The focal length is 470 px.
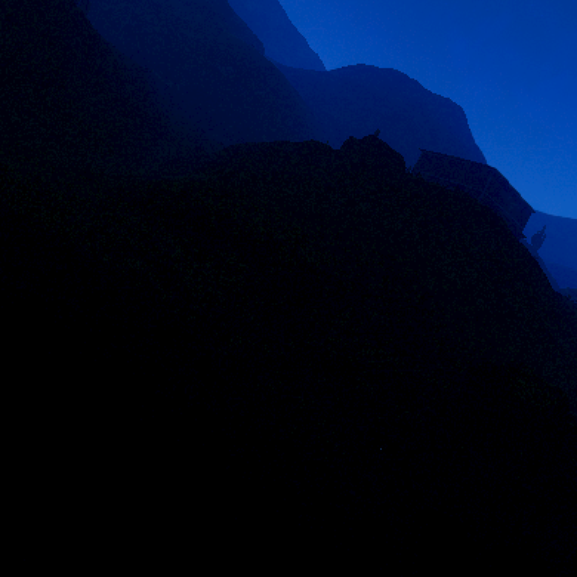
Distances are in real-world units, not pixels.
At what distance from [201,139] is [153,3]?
927 inches

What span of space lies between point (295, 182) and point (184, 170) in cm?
885

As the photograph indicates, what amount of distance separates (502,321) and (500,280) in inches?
86.2

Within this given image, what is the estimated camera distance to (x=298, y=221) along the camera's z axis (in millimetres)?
20744

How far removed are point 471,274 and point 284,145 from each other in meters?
14.1

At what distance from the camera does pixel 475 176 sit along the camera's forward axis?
39601 mm

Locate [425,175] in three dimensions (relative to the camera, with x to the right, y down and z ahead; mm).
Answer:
(13136, -11010, 43248)

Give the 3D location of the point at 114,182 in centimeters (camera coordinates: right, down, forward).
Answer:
(-755, -480, 2083)

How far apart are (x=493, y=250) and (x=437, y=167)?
2196 cm

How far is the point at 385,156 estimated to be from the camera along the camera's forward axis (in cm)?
2980

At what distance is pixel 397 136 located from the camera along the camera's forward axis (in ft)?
240

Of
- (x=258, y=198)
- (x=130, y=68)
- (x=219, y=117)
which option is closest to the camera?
(x=258, y=198)

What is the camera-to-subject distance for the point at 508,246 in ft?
77.0

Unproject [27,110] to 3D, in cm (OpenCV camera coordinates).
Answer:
(-1190, -832, 2154)

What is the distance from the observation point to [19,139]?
21.0 metres

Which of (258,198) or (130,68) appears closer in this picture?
(258,198)

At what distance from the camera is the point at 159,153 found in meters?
32.3

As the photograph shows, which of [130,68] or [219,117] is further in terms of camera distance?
[219,117]

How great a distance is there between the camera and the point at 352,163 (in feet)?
87.5

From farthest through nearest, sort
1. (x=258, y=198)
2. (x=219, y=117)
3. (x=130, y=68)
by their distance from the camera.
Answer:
1. (x=219, y=117)
2. (x=130, y=68)
3. (x=258, y=198)

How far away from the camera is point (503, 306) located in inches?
860

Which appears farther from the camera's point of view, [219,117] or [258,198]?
[219,117]

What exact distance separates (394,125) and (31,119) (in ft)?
208
